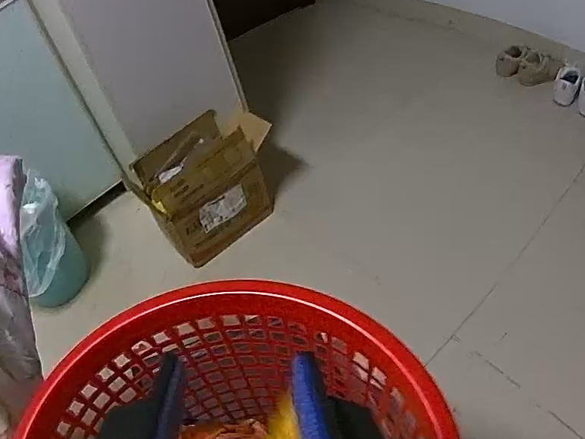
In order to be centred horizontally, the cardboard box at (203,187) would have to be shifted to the right.
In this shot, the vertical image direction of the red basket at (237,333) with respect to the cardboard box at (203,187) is down.
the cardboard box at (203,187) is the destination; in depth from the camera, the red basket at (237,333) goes farther
